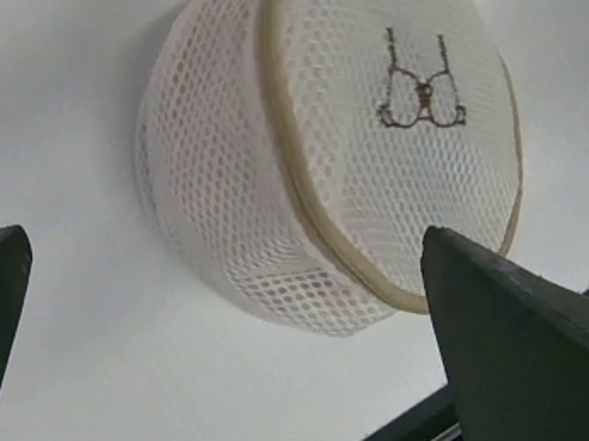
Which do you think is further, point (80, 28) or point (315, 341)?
point (315, 341)

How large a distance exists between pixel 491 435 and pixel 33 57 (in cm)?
28.3

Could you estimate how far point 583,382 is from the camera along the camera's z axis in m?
0.09

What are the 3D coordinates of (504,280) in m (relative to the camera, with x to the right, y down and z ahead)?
(0.034, 0.009, 0.113)

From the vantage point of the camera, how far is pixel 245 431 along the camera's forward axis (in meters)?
0.39

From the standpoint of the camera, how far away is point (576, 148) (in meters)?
0.38

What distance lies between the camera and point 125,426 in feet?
1.22

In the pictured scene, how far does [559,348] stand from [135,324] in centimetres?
29.5

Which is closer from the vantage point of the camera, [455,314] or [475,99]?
[455,314]

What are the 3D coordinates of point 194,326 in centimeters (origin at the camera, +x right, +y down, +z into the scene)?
(-5.5, 5.7, 36.5)

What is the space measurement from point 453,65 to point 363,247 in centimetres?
9.0

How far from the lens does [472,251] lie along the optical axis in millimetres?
129

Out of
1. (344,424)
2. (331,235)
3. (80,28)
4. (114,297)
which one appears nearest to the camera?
(331,235)

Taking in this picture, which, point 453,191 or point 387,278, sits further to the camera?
point 453,191

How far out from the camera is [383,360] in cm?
39.0

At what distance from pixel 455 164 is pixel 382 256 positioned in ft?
0.17

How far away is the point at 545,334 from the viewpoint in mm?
97

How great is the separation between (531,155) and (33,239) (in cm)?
27.2

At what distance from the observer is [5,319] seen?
13.2 centimetres

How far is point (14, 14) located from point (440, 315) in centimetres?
26.7

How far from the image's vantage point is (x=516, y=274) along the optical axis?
0.11 metres

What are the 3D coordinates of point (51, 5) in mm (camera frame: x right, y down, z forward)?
(-120, -106, 314)

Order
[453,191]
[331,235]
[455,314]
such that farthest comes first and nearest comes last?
[453,191], [331,235], [455,314]
